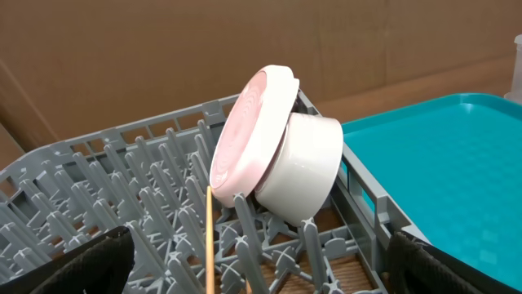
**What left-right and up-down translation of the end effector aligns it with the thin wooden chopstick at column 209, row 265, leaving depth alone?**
0.047 meters to the left and 0.128 meters down should do it.

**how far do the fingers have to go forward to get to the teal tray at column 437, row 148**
About 0.266 meters.

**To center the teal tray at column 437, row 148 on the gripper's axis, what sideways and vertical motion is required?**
The in-plane displacement from the gripper axis to the teal tray at column 437, row 148 amounts to 0.251 meters to the right and 0.093 meters down.

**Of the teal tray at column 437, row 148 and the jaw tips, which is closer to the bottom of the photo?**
The jaw tips are closer to the bottom edge than the teal tray at column 437, row 148.

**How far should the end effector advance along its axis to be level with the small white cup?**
Roughly 0.120 meters.

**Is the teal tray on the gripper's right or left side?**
From what I can see, right.

